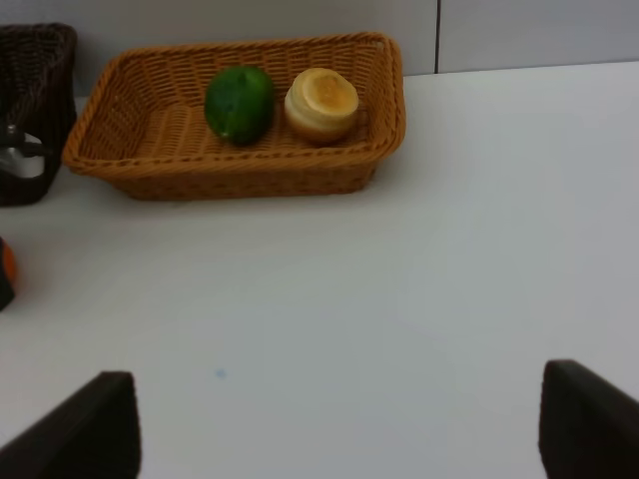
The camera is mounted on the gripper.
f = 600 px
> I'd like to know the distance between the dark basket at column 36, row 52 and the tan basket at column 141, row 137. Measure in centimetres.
Around 13.7 centimetres, point to point.
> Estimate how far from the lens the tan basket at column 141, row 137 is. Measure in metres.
Somewhere near 0.620 metres.
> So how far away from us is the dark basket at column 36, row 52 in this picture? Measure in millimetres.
The dark basket at column 36, row 52 sits about 621 millimetres away.
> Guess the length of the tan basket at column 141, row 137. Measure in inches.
About 11.5 inches, I think.
